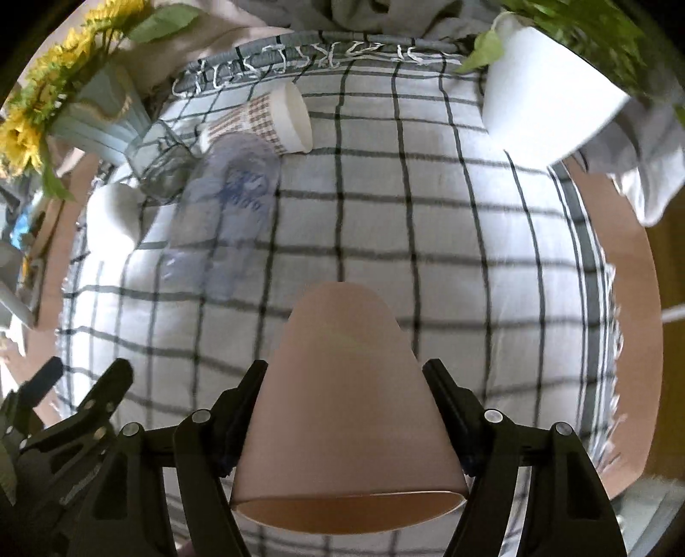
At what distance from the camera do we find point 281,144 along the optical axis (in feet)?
0.626

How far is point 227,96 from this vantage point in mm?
265

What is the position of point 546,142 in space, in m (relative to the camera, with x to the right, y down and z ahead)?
(0.200, -0.152, 0.174)

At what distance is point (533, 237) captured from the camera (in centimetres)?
19.7

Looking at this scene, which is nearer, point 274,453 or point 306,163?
point 274,453

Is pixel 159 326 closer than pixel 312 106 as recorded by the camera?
Yes

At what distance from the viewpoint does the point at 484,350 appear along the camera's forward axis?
18.1 centimetres

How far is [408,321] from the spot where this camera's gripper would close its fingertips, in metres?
0.077

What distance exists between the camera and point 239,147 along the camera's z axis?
158 millimetres

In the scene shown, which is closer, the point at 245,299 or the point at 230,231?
the point at 230,231

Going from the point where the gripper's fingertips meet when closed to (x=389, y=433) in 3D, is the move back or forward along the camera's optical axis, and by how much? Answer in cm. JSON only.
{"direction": "back", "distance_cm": 6.4}

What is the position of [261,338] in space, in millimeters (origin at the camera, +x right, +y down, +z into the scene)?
(-65, 34, 193)

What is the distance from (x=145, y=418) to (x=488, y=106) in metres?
0.484

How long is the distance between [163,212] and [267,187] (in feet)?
0.491

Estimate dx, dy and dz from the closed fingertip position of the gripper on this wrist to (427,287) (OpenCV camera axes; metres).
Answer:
(0.061, -0.042, 0.065)

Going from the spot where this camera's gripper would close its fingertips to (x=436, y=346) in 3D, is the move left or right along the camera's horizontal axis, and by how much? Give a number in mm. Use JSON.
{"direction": "right", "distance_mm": 65}

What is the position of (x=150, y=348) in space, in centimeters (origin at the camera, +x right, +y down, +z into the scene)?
(-18.7, 5.2, 19.7)

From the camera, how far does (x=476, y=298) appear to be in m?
0.190

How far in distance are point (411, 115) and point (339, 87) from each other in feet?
0.330

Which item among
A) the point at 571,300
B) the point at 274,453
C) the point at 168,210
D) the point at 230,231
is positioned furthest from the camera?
the point at 168,210

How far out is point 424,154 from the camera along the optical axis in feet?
0.726

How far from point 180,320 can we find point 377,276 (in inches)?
6.86

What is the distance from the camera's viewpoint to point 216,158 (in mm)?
154

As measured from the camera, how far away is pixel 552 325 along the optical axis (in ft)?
0.586

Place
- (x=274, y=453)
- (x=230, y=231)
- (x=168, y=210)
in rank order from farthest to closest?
1. (x=168, y=210)
2. (x=230, y=231)
3. (x=274, y=453)

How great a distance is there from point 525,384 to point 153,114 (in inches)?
23.66
